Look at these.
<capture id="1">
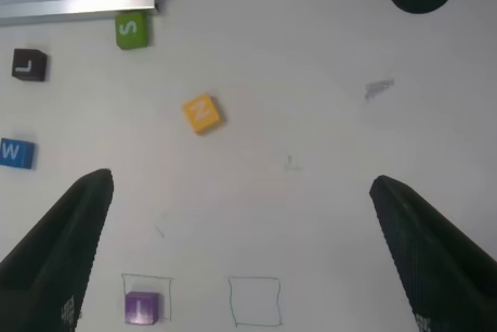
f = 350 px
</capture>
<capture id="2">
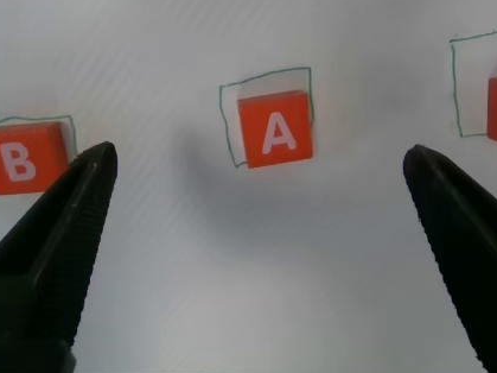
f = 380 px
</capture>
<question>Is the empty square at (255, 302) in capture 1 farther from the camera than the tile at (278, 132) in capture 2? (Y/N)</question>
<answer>Y</answer>
